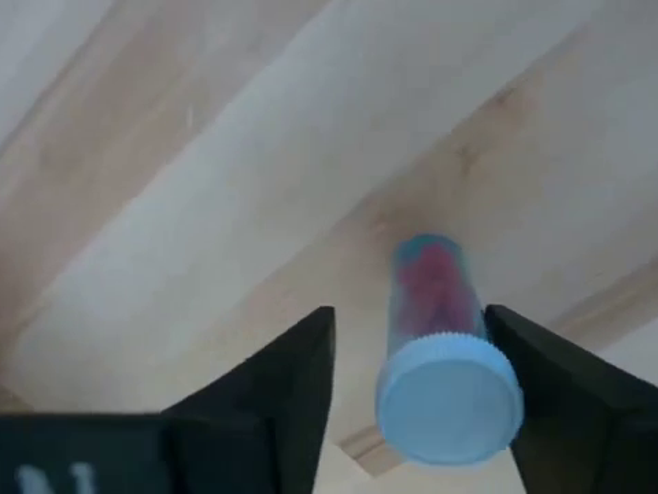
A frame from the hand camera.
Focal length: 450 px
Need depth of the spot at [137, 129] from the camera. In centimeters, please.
I'd estimate 13 cm.
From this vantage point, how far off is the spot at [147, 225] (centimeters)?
It's roughly 14 cm from the lens.
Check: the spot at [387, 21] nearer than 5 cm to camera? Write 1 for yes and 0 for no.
0
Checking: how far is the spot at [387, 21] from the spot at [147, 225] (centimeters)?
About 9 cm, straight-line.
